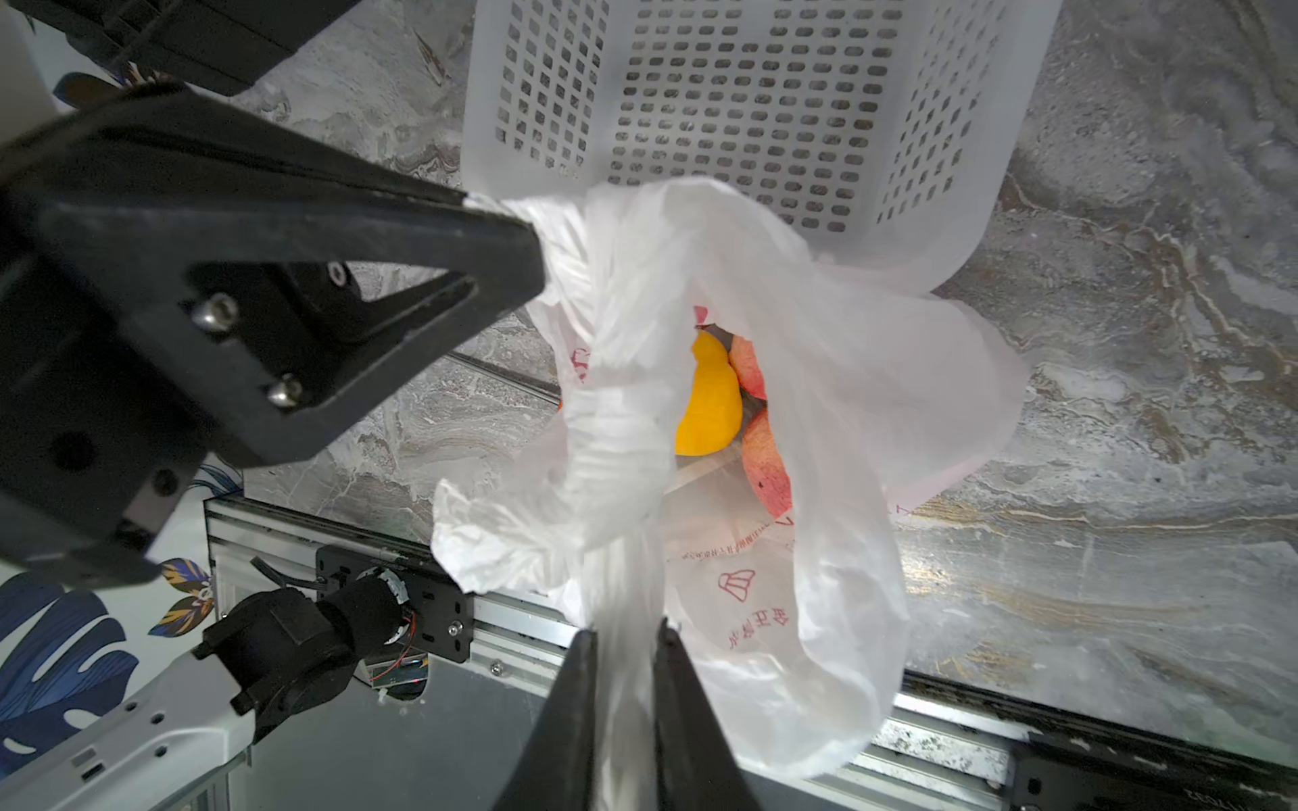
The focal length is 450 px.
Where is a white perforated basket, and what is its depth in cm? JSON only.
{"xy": [854, 108], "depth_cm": 28.7}
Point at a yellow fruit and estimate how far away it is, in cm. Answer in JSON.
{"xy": [714, 415], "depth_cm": 27.8}
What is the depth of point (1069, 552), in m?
0.271
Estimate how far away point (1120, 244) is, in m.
0.253
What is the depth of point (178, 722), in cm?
27.9
